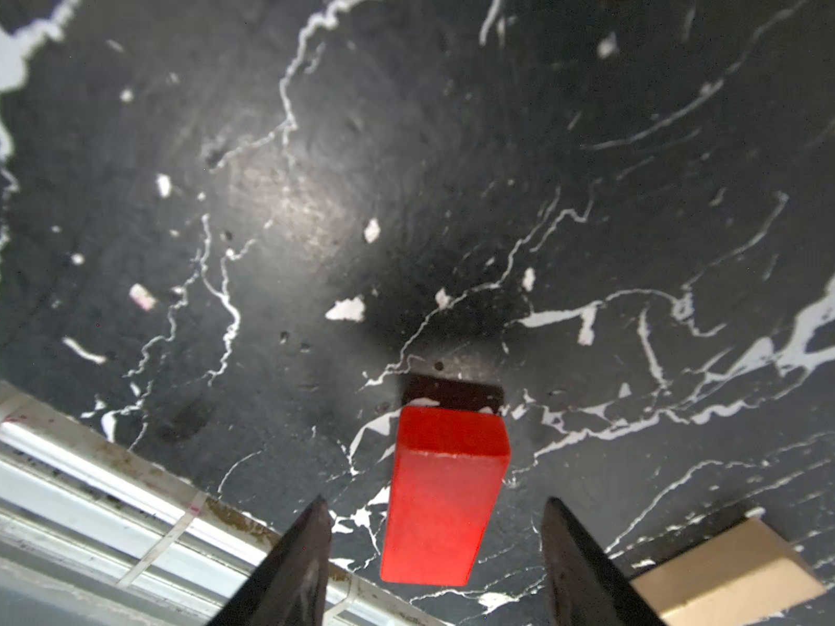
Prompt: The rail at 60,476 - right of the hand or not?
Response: No.

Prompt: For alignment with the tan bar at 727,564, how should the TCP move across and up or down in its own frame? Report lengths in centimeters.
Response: The in-plane displacement from the gripper axis to the tan bar at 727,564 amounts to 10.0 centimeters to the right and 3.8 centimeters down.

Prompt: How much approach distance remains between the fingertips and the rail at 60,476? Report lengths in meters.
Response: 0.019 meters ahead.

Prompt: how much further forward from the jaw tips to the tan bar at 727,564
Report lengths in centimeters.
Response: Looks like 1.2 centimeters.

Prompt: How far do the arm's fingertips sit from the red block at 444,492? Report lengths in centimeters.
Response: It's 0.7 centimeters.

